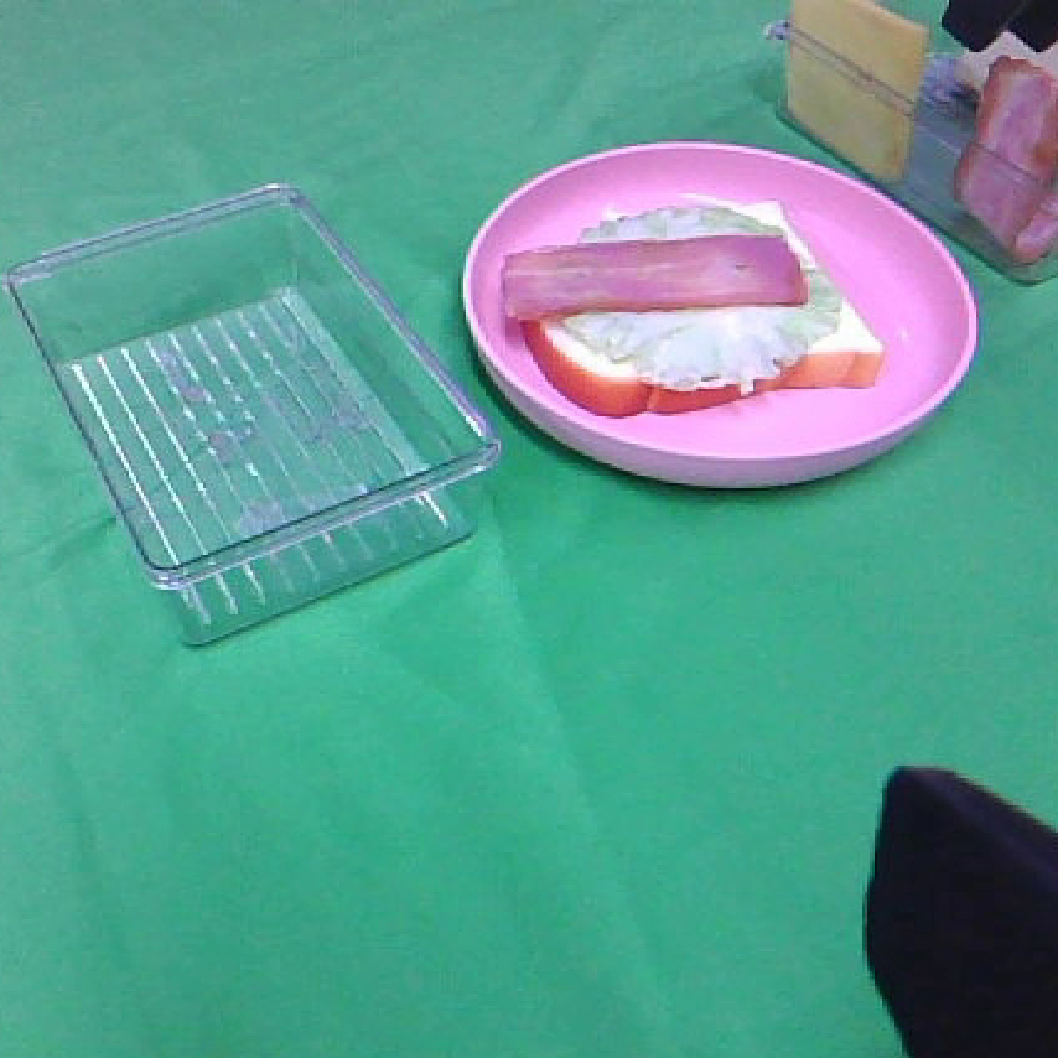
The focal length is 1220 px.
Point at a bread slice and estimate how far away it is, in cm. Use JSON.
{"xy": [605, 385], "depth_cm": 49.8}
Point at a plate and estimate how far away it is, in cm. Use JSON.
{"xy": [791, 434], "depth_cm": 49.5}
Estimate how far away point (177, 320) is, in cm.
55.6
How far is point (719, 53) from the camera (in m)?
0.701
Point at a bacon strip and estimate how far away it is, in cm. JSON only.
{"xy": [709, 271], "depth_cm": 51.8}
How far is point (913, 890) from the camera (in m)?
0.113
